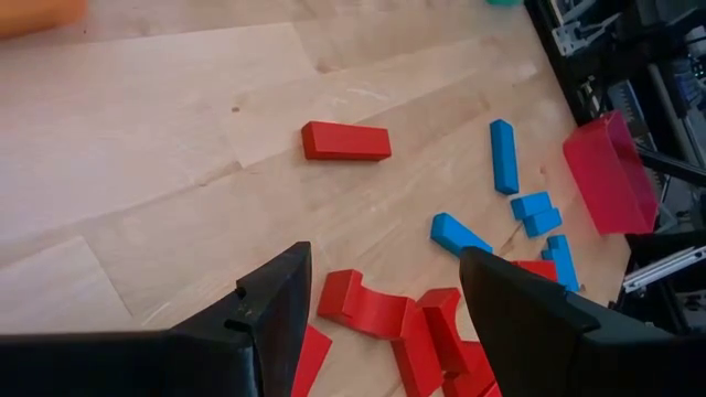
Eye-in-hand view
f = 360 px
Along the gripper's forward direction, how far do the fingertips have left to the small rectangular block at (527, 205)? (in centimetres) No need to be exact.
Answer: 31 centimetres
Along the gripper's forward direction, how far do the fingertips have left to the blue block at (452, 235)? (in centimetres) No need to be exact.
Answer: 20 centimetres
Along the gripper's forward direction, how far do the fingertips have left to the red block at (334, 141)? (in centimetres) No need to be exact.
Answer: 17 centimetres
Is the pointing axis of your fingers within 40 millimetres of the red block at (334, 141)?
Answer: yes
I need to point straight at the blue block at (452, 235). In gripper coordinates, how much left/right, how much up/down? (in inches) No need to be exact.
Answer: 3 inches to the right; 3 inches down
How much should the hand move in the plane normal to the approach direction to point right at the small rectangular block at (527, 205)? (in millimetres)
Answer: 198 millimetres to the right; 96 millimetres down
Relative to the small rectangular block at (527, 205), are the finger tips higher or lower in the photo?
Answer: lower
